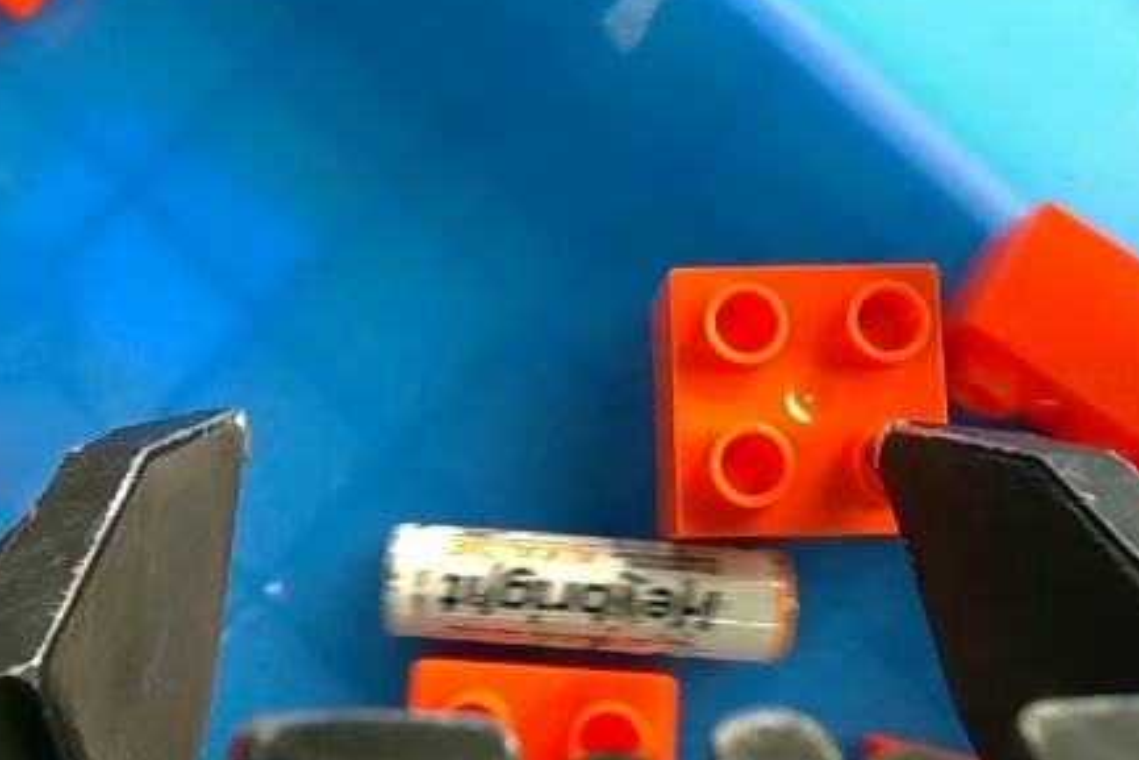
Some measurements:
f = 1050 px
What's your best estimate of how long the batteries is? About 47 mm
how wide the batteries is? About 13 mm
